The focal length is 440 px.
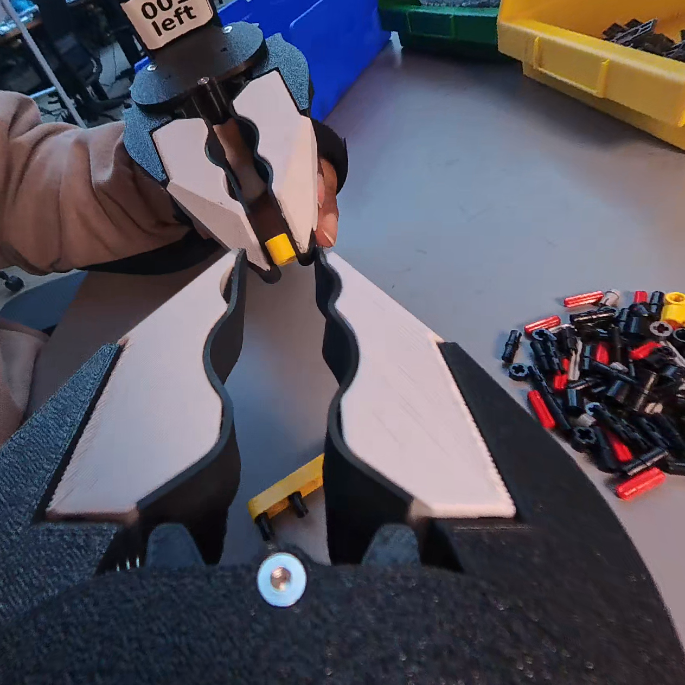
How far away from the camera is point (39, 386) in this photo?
279mm

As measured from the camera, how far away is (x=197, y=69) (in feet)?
0.63

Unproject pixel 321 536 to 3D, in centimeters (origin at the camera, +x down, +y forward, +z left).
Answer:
(7.4, 18.2, 1.1)

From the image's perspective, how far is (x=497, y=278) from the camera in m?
0.25

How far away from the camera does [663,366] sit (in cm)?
18.8

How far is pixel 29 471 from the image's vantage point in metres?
0.06

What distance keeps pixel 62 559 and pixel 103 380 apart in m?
0.03

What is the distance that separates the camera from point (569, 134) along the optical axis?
1.051 feet

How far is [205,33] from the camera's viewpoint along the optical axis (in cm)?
20.6

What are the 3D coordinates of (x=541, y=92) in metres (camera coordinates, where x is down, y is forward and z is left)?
(-0.214, 0.371, -0.164)

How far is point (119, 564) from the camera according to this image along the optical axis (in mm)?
59

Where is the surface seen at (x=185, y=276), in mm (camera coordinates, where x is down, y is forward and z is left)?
(-55, 326, 125)

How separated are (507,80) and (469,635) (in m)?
0.46

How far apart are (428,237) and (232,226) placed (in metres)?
0.17

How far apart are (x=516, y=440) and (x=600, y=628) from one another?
0.03 m

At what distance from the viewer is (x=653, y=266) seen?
231 millimetres

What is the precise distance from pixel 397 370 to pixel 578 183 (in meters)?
0.26
